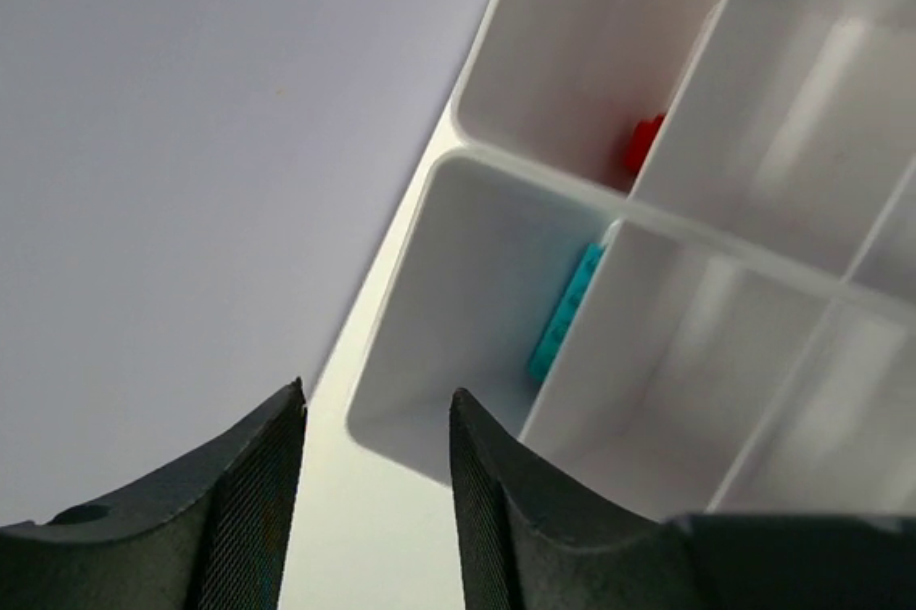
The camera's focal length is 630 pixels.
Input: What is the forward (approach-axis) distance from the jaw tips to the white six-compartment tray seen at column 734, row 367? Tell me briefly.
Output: 65mm more.
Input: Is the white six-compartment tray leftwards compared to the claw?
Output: No.
